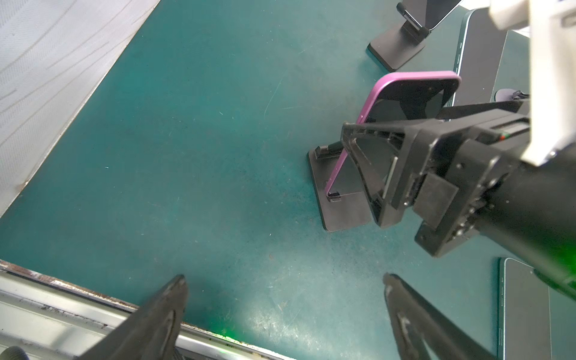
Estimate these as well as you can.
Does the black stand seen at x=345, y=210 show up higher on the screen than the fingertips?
yes
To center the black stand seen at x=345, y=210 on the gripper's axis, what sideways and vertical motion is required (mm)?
right: 88 mm / down: 83 mm
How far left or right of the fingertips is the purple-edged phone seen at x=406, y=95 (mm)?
right: 89 mm
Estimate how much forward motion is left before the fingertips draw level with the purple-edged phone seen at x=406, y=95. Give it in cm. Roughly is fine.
9 cm
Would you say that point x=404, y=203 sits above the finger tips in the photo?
yes
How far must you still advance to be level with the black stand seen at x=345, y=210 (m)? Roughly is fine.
0.17 m
